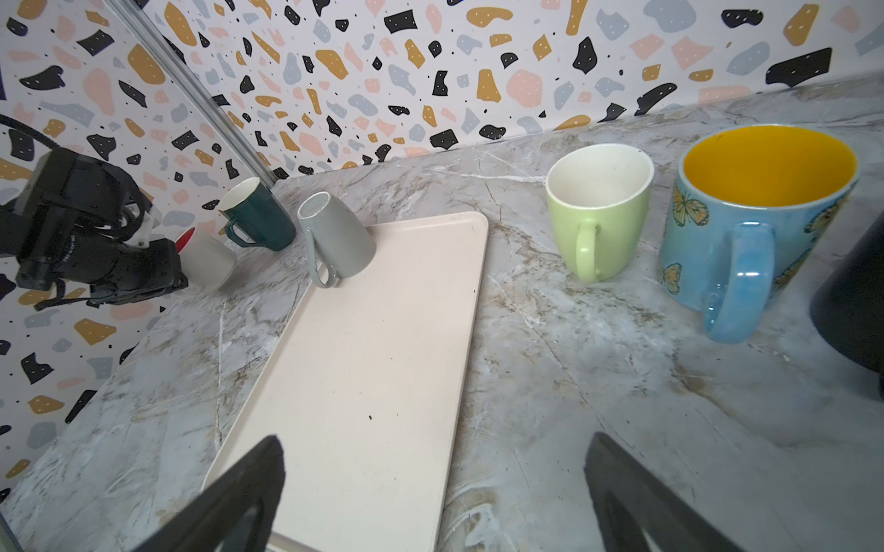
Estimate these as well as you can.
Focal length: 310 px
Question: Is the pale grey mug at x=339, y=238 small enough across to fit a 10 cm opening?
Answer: yes

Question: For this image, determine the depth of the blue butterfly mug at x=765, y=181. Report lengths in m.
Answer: 0.231 m from the camera.

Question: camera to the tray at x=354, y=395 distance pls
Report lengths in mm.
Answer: I'd estimate 339 mm.

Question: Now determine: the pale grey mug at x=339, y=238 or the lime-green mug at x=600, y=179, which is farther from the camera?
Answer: The pale grey mug is the farther one.

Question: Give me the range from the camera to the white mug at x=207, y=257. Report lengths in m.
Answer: It's 0.517 m away.

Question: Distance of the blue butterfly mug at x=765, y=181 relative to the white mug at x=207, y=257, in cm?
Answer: I'd say 69.1 cm.

